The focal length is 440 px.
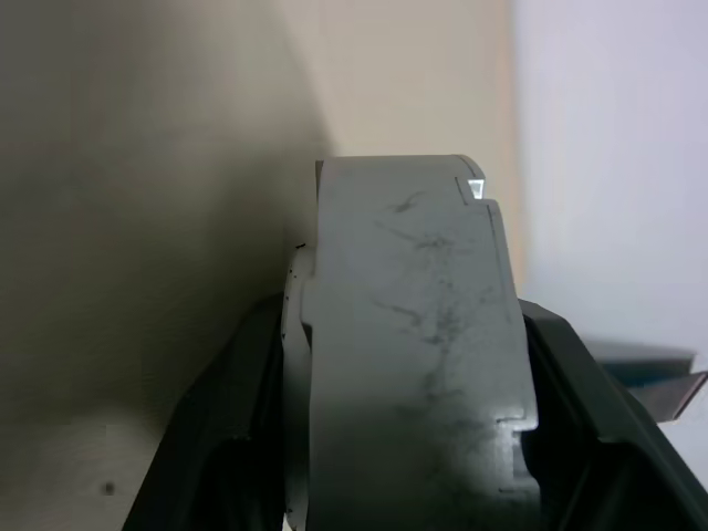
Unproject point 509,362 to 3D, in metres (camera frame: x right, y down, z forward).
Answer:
(0.022, 0.014, 0.062)

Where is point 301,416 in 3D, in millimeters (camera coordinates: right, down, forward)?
(-8, 22, 65)

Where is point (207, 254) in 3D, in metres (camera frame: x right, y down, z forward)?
(-0.030, -0.003, 0.089)

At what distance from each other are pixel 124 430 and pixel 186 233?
1.46 inches

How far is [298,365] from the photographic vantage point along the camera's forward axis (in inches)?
2.61

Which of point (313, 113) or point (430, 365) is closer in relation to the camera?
point (430, 365)

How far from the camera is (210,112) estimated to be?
0.299 feet

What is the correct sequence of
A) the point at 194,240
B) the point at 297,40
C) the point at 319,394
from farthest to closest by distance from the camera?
the point at 297,40 > the point at 194,240 > the point at 319,394

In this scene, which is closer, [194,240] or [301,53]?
[194,240]

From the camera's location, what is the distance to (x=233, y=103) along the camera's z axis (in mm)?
97

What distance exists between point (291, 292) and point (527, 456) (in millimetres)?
44

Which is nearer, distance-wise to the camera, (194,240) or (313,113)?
(194,240)

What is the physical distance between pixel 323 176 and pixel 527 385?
49 mm

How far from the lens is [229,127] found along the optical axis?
96 mm

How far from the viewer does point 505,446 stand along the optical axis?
2.29 inches

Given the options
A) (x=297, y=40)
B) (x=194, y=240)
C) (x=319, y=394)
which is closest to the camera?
(x=319, y=394)

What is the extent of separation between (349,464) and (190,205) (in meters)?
0.057

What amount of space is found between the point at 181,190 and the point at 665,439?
9.0 centimetres

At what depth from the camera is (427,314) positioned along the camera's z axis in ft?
0.210

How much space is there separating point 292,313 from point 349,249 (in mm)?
14

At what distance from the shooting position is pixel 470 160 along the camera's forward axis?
0.277 feet

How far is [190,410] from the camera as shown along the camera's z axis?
61mm

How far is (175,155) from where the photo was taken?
0.084m
